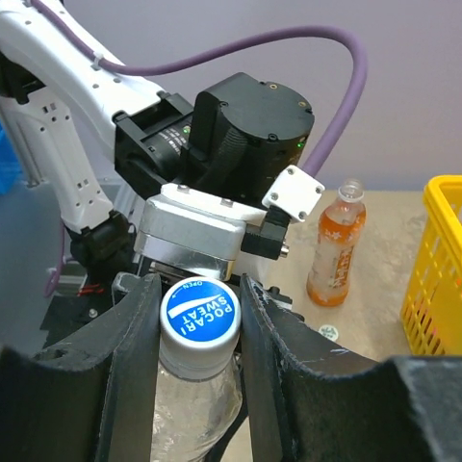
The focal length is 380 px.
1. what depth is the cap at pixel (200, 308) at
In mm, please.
132 millimetres
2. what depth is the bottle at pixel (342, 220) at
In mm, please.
482 millimetres
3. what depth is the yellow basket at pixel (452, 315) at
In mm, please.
396 millimetres
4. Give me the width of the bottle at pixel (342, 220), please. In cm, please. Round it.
5 centimetres
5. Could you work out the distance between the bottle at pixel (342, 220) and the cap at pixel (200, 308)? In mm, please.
394 millimetres
